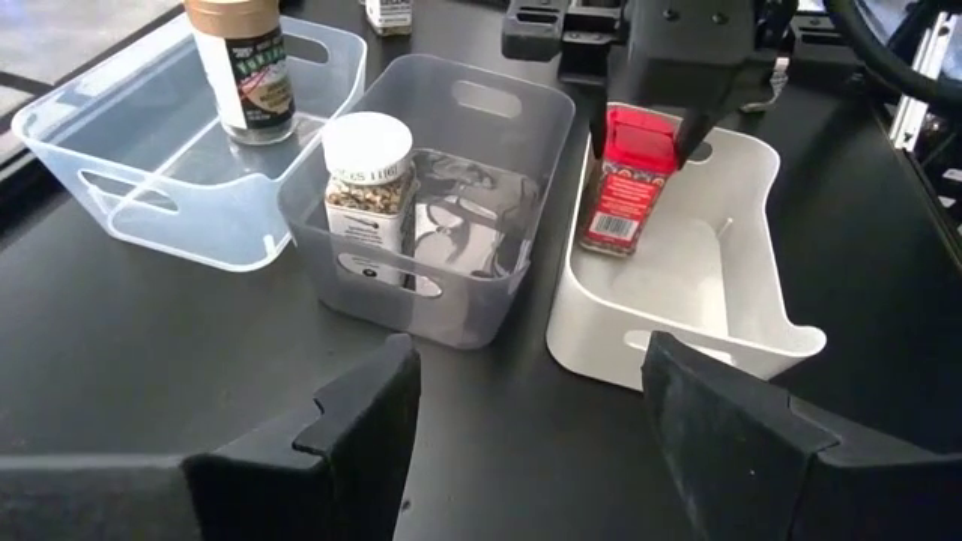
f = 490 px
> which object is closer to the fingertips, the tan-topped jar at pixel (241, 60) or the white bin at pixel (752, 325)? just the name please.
the white bin
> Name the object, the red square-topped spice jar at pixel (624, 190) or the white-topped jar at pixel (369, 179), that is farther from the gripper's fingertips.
the red square-topped spice jar
